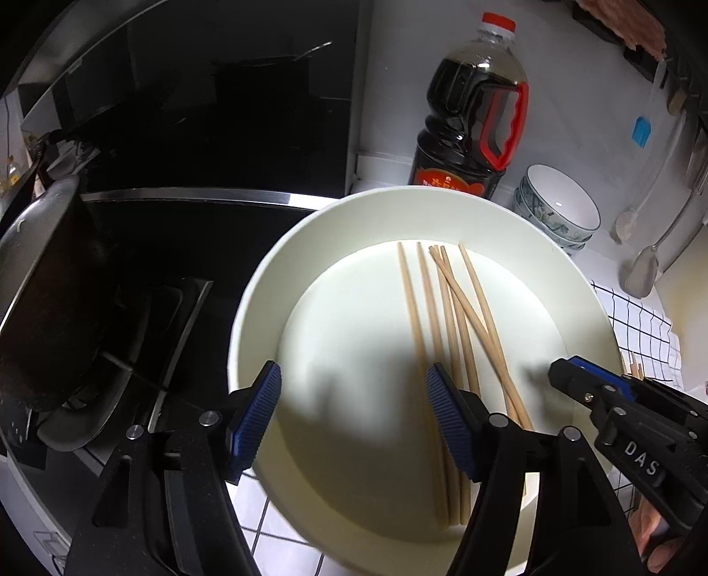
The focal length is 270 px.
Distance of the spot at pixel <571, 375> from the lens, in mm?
roughly 116 mm

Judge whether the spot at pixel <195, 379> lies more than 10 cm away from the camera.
yep

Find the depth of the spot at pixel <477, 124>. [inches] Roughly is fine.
roughly 8 in

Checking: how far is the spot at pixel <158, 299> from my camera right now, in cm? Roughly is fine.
roughly 22 cm

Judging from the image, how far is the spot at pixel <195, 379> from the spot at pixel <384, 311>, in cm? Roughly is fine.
roughly 17 cm

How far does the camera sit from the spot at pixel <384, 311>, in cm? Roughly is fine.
roughly 21 cm

